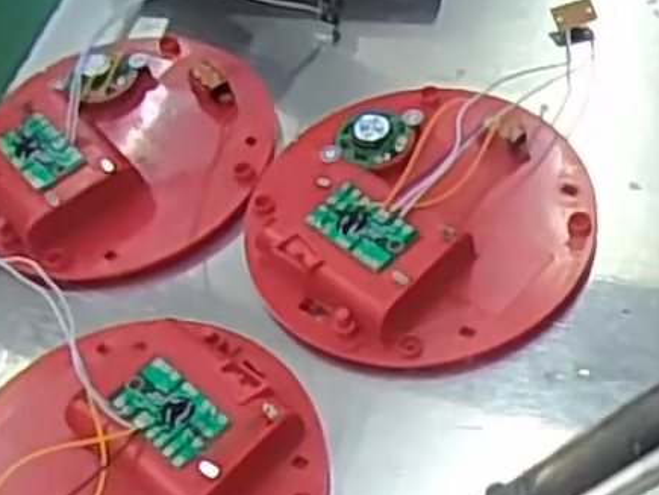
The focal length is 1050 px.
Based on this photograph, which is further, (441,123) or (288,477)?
(441,123)

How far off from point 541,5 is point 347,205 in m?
0.144

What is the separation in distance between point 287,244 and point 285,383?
0.157 ft

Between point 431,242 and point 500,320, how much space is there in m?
0.035

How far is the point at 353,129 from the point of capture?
393mm

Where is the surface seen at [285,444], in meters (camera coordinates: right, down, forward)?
(-0.013, 0.060, 0.320)

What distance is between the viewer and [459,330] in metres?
0.341

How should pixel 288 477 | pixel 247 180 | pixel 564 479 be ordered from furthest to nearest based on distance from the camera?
pixel 247 180
pixel 288 477
pixel 564 479

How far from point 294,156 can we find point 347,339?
8.8 cm

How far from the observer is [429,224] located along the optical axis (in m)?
0.350

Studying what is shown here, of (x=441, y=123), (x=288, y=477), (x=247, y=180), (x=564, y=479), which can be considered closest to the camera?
(x=564, y=479)

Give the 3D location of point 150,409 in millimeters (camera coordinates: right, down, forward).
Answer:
(-54, 50, 322)

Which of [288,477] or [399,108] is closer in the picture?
[288,477]

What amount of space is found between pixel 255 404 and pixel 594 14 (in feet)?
0.726

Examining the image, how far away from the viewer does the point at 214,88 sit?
425 mm

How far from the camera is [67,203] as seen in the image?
1.279 ft

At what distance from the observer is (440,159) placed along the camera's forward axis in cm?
35.9

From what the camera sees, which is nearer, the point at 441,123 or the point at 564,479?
the point at 564,479

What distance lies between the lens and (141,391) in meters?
0.327

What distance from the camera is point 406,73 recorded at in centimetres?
59.0

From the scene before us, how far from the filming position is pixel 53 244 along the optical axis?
39.1 centimetres

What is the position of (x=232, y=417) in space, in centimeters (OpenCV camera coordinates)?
(-2.9, 5.1, 31.7)

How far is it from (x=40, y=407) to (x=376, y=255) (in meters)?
0.121
